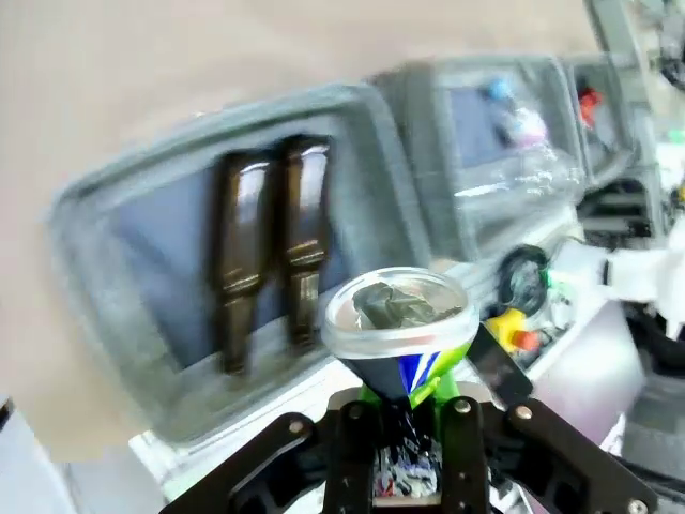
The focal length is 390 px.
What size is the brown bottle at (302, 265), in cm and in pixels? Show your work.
Real span ≈ 20.1 cm
Edges: (301, 346), (306, 136)
Apparent span = √((306 - 301)² + (346 - 136)²) = 210 px
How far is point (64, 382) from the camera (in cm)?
28.9
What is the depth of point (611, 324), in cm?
92.6
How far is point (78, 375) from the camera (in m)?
0.30
